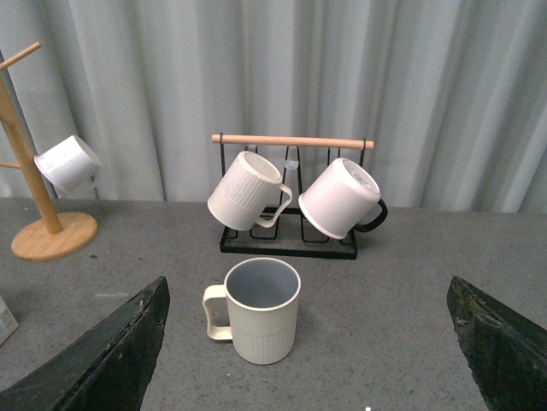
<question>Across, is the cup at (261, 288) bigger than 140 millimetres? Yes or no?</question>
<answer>no</answer>
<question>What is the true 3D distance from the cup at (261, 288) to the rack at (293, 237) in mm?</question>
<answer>189 millimetres</answer>
